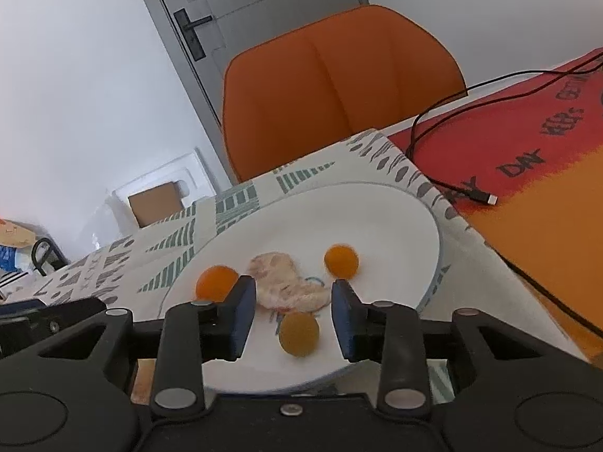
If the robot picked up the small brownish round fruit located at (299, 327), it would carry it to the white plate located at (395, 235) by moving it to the right in the frame.
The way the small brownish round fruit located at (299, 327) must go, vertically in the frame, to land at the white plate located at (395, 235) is up.
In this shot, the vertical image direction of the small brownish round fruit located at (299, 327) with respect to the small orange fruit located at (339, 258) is down.
